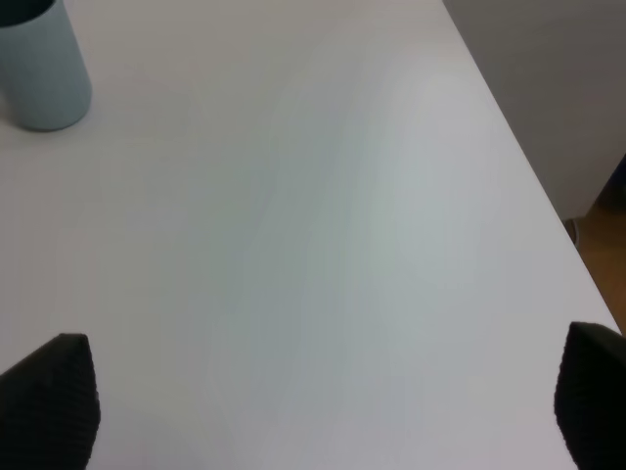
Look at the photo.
[request] Which sits in front relative to the camera, the spot at (169, 413) or the spot at (500, 230)?
[reply] The spot at (169, 413)
[request] How far is the spot at (335, 445) to the spot at (513, 452)?
[reply] About 10.1 centimeters
[request] Please report the distance between the lens and the spot at (395, 247).
[reply] About 42.4 centimeters
[request] Estimate the camera's range to the spot at (335, 445).
[reply] About 33.4 centimeters
[request] Estimate the distance between the camera and the spot at (513, 452).
[reply] About 34.1 centimeters
